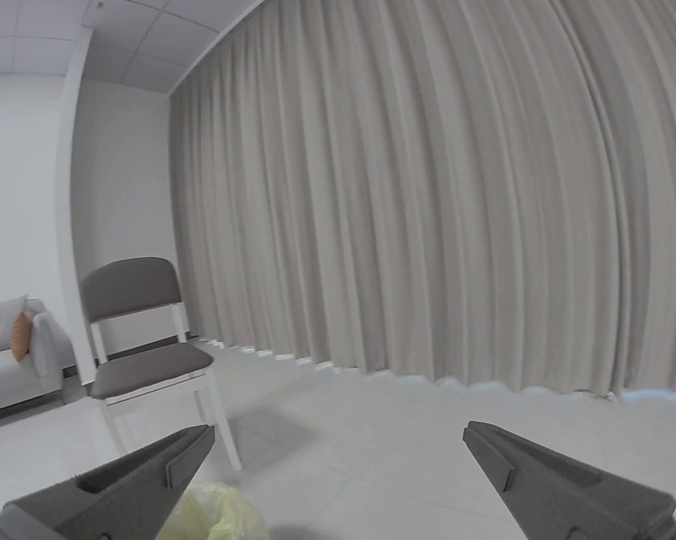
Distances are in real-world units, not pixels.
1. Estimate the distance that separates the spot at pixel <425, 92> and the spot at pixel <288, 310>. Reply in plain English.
Close to 1.53 m.
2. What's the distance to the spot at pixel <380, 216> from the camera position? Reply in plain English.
Maybe 1.37 m.
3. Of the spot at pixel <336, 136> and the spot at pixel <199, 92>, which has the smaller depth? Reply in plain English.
Should be the spot at pixel <336, 136>.
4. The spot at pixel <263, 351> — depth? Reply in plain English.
The spot at pixel <263, 351> sits about 2.18 m away.
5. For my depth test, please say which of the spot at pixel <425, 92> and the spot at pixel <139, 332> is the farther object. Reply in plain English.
The spot at pixel <139, 332> is further.
